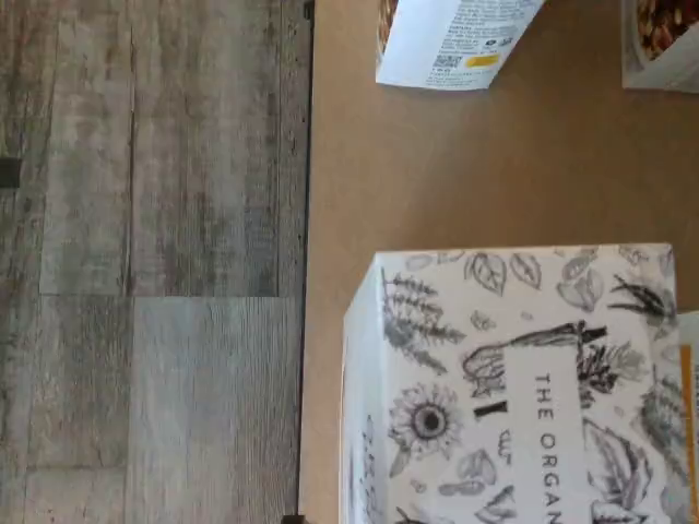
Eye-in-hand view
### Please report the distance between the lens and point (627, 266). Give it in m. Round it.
I'd estimate 0.14 metres.

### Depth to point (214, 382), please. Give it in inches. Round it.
Roughly 15 inches from the viewpoint.

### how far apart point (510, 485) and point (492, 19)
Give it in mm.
I get 196 millimetres.

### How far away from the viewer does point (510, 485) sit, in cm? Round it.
Its depth is about 13 centimetres.

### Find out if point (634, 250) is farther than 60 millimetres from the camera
Yes.

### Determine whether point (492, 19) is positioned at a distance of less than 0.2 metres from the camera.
No.

